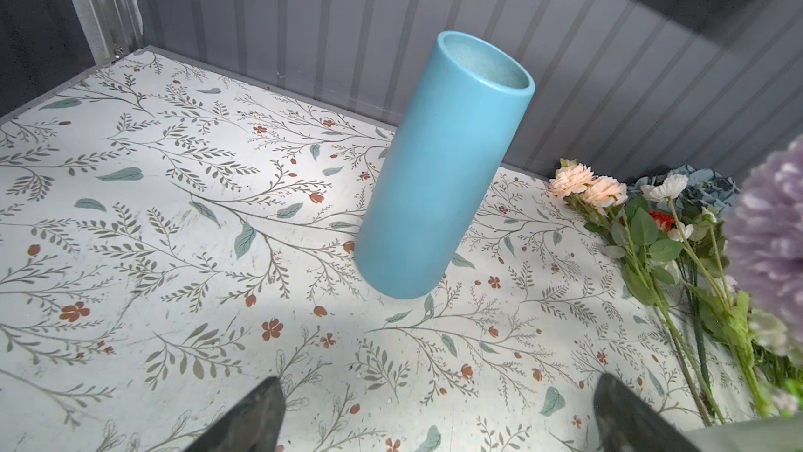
how long the blue ceramic vase at (x=472, y=95) in real life
Report lengths in centimeters. No need to be exact.
Approximately 22 centimetres.

What's the distance to the blue ceramic vase at (x=472, y=95) from the camera position? Report lengths in centimeters. No need to be exact.
Approximately 18 centimetres.

Any idea how wide the blue ceramic vase at (x=472, y=95) is? Report lengths in centimeters. No need to be exact.
Approximately 8 centimetres.

